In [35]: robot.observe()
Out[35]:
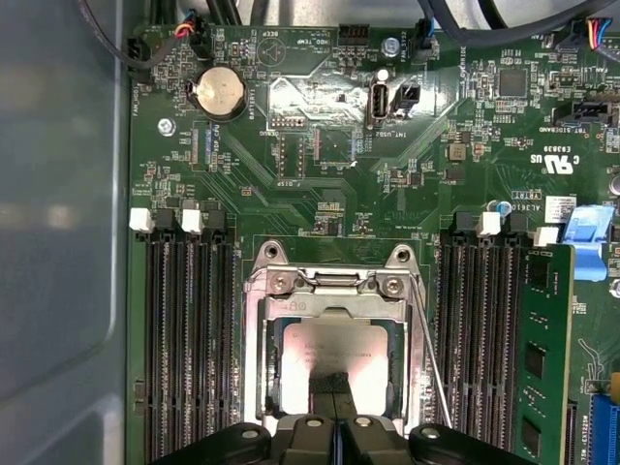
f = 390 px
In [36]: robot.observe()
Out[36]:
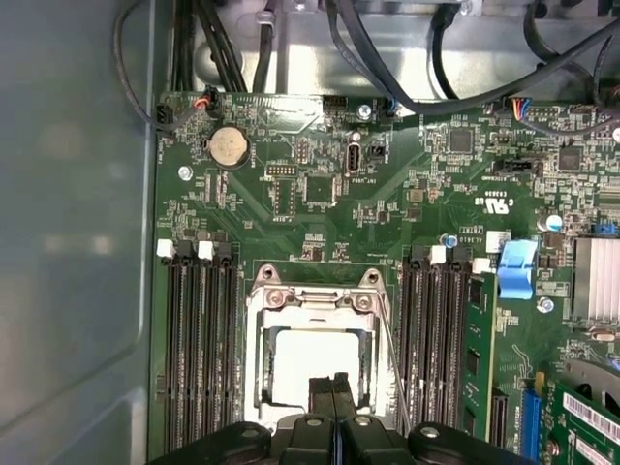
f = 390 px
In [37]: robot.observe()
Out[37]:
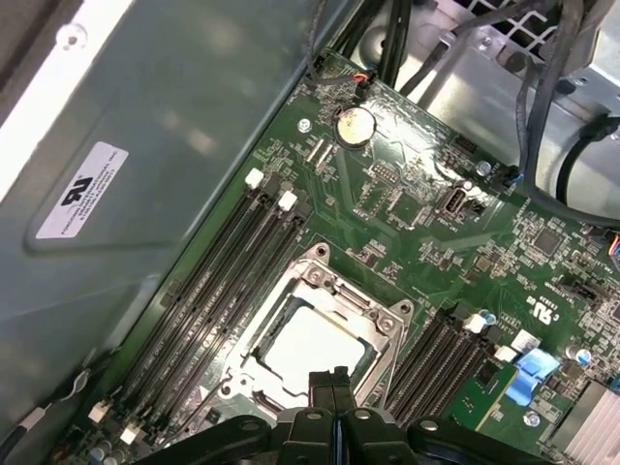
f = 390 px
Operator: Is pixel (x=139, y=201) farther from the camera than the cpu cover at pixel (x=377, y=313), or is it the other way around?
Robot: the cpu cover at pixel (x=377, y=313)
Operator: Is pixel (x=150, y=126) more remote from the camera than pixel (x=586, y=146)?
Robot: no
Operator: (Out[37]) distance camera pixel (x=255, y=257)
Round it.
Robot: 8 inches
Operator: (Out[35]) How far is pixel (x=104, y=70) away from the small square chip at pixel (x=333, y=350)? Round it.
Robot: 6 inches
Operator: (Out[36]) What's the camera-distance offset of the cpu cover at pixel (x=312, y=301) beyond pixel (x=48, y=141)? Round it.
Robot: 3 inches
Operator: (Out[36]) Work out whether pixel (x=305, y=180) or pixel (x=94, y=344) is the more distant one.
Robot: pixel (x=305, y=180)
